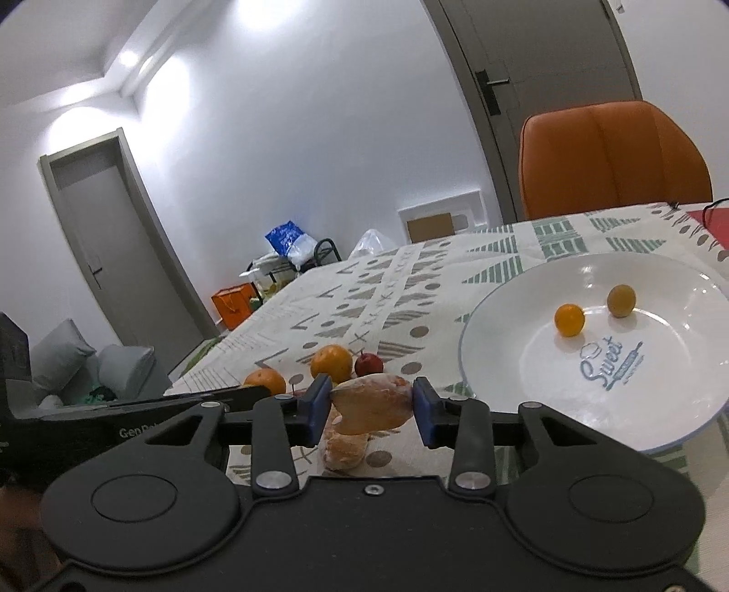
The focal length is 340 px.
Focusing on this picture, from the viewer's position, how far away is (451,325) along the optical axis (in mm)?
309

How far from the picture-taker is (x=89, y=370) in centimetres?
156.2

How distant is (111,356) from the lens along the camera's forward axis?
1.464 m

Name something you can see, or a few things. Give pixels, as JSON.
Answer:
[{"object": "plate", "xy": [661, 410]}]

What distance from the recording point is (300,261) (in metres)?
1.941

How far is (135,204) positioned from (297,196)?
1.515m

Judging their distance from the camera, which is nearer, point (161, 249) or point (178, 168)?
point (178, 168)

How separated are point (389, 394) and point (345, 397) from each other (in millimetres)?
17

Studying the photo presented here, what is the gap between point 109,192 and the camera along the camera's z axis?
2.003m

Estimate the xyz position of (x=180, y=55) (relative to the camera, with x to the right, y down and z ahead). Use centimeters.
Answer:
(-139.5, -176.4, 166.5)

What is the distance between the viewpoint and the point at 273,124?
5.802ft

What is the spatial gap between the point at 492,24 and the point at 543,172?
1164 millimetres

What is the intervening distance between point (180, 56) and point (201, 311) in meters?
2.075

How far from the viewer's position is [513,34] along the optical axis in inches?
43.38

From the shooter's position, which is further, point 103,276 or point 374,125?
point 103,276

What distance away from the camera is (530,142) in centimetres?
59.7

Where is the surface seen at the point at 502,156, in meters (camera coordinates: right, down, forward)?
(0.615, -0.692, 1.447)

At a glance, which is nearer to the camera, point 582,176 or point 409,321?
point 409,321
